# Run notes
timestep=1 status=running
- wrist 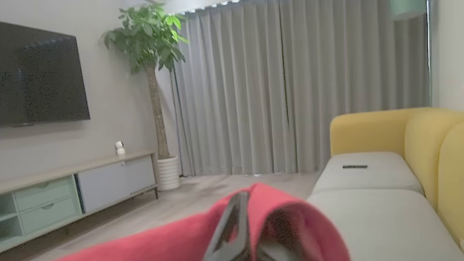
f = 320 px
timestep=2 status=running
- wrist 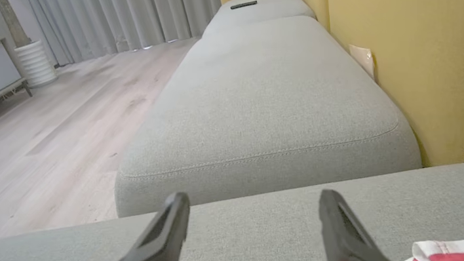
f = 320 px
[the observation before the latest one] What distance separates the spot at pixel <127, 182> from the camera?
9.5 feet
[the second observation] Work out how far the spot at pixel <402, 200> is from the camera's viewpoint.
1.1 feet
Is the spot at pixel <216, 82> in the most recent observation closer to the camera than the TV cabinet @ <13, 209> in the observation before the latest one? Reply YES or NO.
YES
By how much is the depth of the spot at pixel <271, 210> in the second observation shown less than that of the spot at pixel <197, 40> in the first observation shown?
12.7 feet
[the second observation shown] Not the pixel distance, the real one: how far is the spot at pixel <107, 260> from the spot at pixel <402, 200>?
1.0 feet
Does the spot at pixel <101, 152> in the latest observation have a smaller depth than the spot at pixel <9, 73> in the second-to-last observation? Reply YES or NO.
YES
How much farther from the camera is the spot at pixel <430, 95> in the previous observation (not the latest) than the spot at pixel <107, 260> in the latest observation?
9.5 feet
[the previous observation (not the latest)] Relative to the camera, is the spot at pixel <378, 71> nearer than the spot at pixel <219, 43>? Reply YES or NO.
YES
